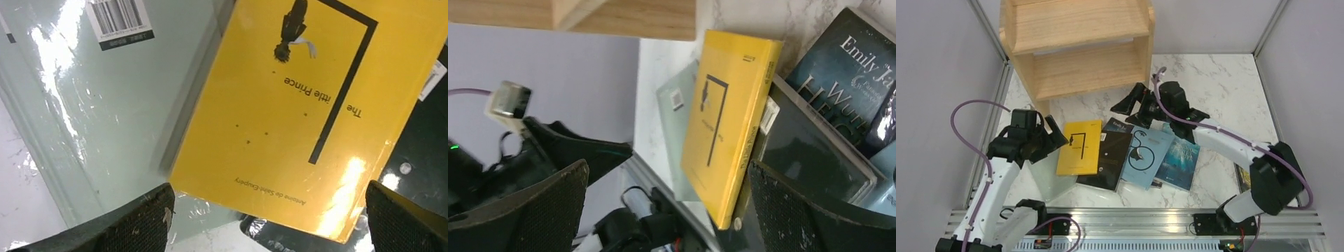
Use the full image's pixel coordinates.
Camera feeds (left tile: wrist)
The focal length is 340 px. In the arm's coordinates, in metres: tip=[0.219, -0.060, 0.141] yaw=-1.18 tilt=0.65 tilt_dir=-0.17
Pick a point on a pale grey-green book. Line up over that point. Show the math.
Pale grey-green book: pixel (95, 93)
Going straight down, the gripper lands at: (218, 131)
Error right in the picture ≈ -0.073 m
Error up in the picture ≈ 0.029 m
Picture right, in the arm's axes = (cos(yaw), sin(yaw)) = (cos(-1.18), sin(-1.18)) = (0.381, -0.925)
Picture up, in the arm's axes = (-sin(yaw), cos(yaw)) = (0.925, 0.381)
Move = error right · picture right + error up · picture up = -0.073 · (0.381, -0.925) + 0.029 · (0.925, 0.381) = (-0.001, 0.079) m
New position = tip + move = (0.219, -0.060) + (-0.001, 0.079) = (0.218, 0.019) m
Distance to move = √((-0.001)² + 0.079²) = 0.079 m
Already lined up (within 0.02 m)? 0.079 ≥ 0.02, so no
